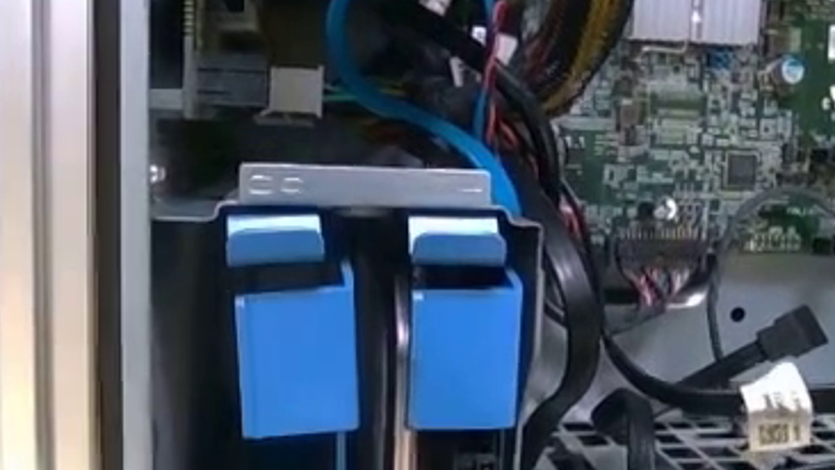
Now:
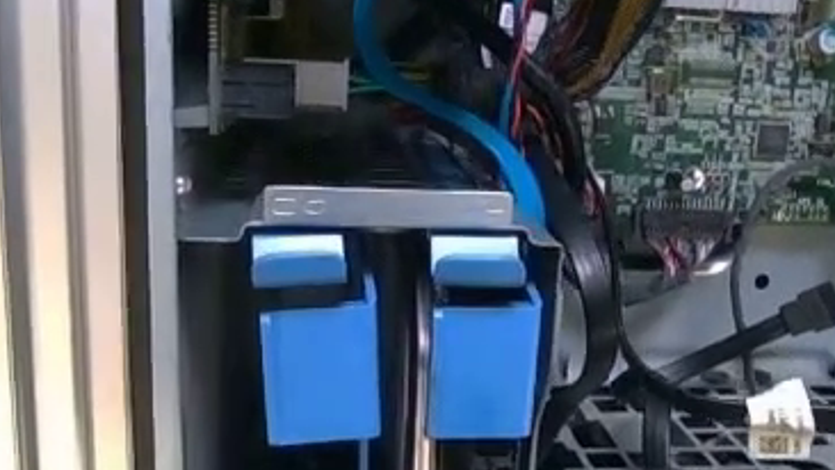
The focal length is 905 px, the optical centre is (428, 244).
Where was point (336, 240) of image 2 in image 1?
[313, 220]
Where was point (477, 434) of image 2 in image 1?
[460, 426]
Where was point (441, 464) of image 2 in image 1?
[422, 464]
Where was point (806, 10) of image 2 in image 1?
[767, 42]
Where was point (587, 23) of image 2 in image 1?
[557, 39]
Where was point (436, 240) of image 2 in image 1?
[414, 221]
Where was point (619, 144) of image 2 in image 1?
[591, 175]
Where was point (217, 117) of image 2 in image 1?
[193, 102]
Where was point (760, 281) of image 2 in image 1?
[736, 314]
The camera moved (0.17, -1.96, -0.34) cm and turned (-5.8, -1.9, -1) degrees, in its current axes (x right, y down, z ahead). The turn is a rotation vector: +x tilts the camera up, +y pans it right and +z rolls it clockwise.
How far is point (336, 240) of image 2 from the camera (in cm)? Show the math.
In image 1: (313, 220)
Lens distortion: small
Without the rotation = (313, 220) rotated by (5.8, 1.9, 1) degrees = (344, 126)
Parallax in y = 126 - 240 = -114 px
Pixels from centre = 126 - 244 = -118 px
Depth = (focal length * move down - pixels from centre * move ahead) / parallax = (905 * (-1.96) - (-118) * (-0.34)) / (-114) = (-1773.8 - 40.12) / (-114) = -1813.92 / (-114) = 15.9 cm
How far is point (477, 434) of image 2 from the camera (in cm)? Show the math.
In image 1: (460, 426)
Lens distortion: small
Without the rotation = (460, 426) rotated by (5.8, 1.9, 1) degrees = (487, 333)
Parallax in y = 333 - 434 = -101 px
Pixels from centre = 333 - 244 = 89 px
Depth = (focal length * move down - pixels from centre * move ahead) / parallax = (905 * (-1.96) - 89 * (-0.34)) / (-101) = (-1773.8 - (-30.26)) / (-101) = -1743.54 / (-101) = 17.3 cm
